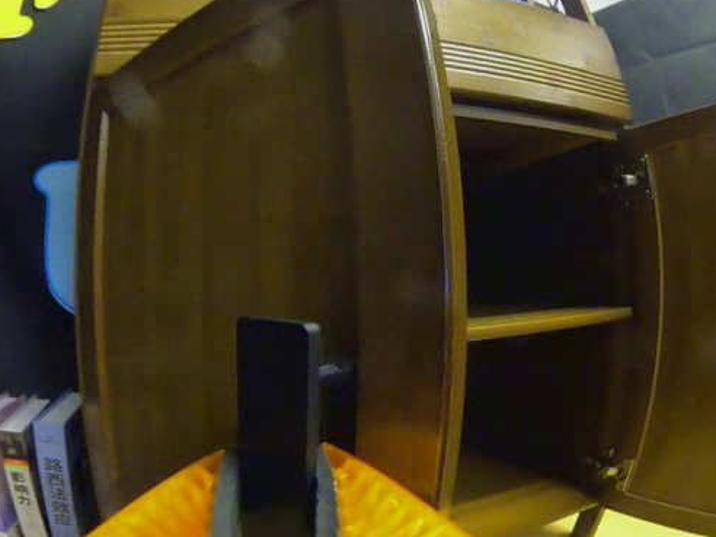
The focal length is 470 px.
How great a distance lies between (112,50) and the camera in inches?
11.70

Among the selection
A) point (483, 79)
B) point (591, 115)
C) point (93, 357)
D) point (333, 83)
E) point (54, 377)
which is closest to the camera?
point (333, 83)

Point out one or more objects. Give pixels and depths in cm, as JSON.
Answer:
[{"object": "black handle", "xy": [275, 409], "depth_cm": 12.5}]

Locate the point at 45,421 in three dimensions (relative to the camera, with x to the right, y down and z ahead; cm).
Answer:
(-33.5, 20.3, 40.7)

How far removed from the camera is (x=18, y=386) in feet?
2.066

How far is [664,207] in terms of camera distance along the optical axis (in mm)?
422

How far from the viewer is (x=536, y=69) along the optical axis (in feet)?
1.378

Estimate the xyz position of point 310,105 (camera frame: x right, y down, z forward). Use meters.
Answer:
(-0.017, -0.074, 0.175)

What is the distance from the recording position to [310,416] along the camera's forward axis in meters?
0.120

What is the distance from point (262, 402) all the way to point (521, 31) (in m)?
0.488

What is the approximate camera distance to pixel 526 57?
16.47 inches

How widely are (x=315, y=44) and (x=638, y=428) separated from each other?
53.4 cm

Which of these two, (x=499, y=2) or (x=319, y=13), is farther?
(x=499, y=2)

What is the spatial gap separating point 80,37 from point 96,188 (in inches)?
25.50

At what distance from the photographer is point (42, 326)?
657 mm

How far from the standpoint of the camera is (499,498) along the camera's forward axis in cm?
52.1

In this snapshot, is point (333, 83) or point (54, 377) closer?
point (333, 83)

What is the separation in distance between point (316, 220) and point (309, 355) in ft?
0.229
